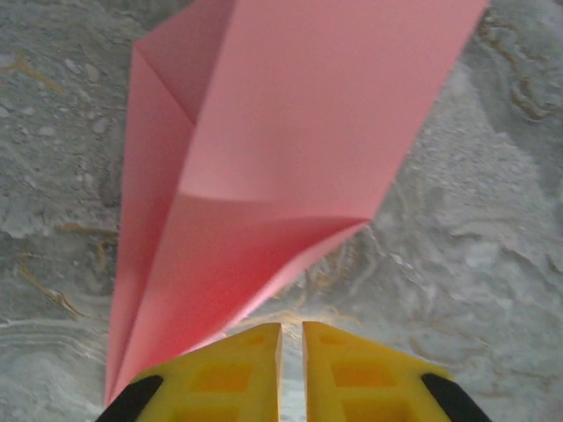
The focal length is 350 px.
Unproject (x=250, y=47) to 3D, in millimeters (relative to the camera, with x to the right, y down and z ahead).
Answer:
(-12, -56, 118)

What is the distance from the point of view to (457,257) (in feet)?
0.60

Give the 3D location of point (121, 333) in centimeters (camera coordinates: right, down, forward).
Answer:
(-6.3, 4.7, 13.1)

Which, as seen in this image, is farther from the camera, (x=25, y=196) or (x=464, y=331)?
(x=464, y=331)

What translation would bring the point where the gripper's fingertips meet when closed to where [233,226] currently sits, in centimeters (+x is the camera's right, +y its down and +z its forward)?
(-2.1, -2.9, 4.0)

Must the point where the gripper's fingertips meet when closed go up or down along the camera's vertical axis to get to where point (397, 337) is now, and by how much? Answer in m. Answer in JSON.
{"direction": "down", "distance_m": 0.031}

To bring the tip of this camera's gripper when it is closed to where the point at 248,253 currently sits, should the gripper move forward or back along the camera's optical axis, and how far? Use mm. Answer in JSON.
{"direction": "forward", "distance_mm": 47}

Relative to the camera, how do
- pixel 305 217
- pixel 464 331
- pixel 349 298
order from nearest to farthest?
pixel 305 217
pixel 349 298
pixel 464 331

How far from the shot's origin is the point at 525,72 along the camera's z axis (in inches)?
6.79

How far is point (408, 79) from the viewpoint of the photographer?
146 millimetres

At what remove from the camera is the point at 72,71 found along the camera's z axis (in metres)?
0.11

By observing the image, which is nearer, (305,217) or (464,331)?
(305,217)

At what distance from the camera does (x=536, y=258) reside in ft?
0.67

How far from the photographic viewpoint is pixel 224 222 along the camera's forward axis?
0.430 feet

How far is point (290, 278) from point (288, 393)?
0.06 m

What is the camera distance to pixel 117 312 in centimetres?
13.0

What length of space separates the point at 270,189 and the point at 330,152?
2.9 centimetres

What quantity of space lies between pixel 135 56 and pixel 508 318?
239mm

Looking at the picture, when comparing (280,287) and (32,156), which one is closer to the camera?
(32,156)

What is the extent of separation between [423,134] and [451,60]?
0.04 meters

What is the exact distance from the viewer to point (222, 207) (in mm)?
129

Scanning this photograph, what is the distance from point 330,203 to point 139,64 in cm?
8.9

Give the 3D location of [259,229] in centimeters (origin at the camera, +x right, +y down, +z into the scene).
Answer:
(-1.1, 0.7, 13.8)

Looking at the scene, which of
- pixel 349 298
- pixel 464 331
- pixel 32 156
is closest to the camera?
pixel 32 156

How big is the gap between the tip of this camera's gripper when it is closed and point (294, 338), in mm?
71

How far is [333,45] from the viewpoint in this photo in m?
0.13
